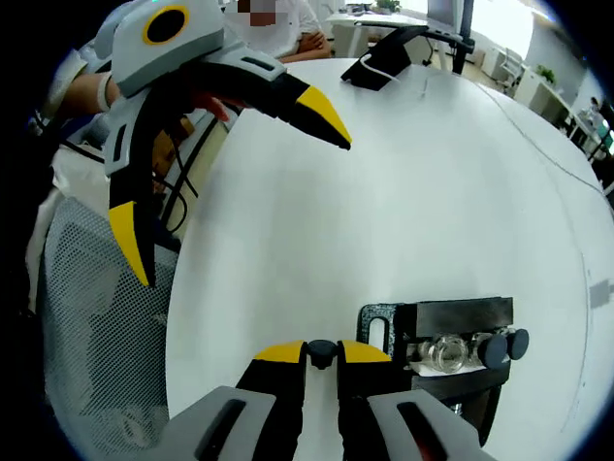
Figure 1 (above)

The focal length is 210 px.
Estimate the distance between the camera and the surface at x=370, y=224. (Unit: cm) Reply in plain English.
Measured from the camera, the surface at x=370, y=224 is 16.6 cm away.

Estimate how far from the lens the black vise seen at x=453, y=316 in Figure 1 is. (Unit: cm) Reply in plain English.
As far as I can tell, the black vise seen at x=453, y=316 in Figure 1 is 8.7 cm from the camera.

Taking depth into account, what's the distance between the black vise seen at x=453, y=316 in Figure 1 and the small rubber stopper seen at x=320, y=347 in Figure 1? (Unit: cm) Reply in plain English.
The direct distance between the black vise seen at x=453, y=316 in Figure 1 and the small rubber stopper seen at x=320, y=347 in Figure 1 works out to 8.1 cm.

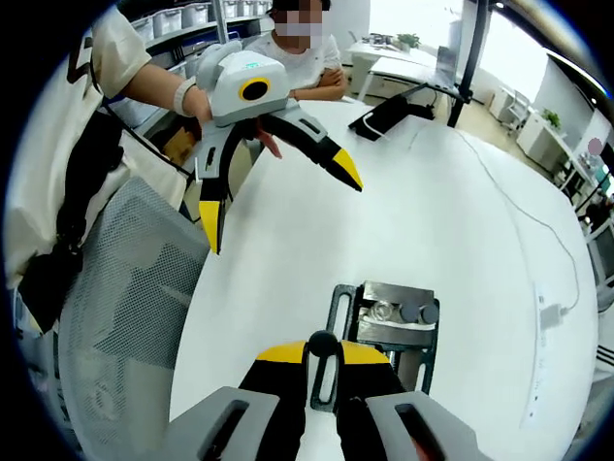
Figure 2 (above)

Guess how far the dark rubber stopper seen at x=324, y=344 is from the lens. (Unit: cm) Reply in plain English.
The camera sees the dark rubber stopper seen at x=324, y=344 at a depth of 11.4 cm.

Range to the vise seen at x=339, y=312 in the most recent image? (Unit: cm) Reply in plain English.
The z-distance from the camera to the vise seen at x=339, y=312 in the most recent image is 21.8 cm.

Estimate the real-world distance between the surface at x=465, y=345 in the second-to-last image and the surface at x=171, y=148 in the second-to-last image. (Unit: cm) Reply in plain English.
Measured point to point, the surface at x=465, y=345 in the second-to-last image and the surface at x=171, y=148 in the second-to-last image are 181.9 cm apart.

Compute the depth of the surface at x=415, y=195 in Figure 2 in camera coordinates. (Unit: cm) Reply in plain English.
The surface at x=415, y=195 in Figure 2 has a depth from the camera of 30.4 cm.

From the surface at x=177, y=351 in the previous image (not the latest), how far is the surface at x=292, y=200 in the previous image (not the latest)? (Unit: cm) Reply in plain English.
The estimated distance from the surface at x=292, y=200 in the previous image (not the latest) to the surface at x=177, y=351 in the previous image (not the latest) is 18.8 cm.

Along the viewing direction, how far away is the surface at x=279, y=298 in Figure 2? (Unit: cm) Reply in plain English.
The distance from the camera to the surface at x=279, y=298 in Figure 2 comes out to 23.4 cm.

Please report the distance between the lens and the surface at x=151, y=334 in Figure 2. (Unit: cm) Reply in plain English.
In camera coordinates, the surface at x=151, y=334 in Figure 2 has a depth of 19.5 cm.

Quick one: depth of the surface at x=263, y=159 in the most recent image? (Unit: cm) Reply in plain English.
The distance from the camera to the surface at x=263, y=159 in the most recent image comes out to 37.3 cm.

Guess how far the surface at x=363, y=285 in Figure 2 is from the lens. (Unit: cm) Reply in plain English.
Looking through the camera, the surface at x=363, y=285 in Figure 2 is about 20.0 cm away.

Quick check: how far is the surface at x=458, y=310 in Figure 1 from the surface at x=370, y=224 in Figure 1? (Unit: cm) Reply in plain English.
The Euclidean distance from the surface at x=458, y=310 in Figure 1 to the surface at x=370, y=224 in Figure 1 measures 9.9 cm.

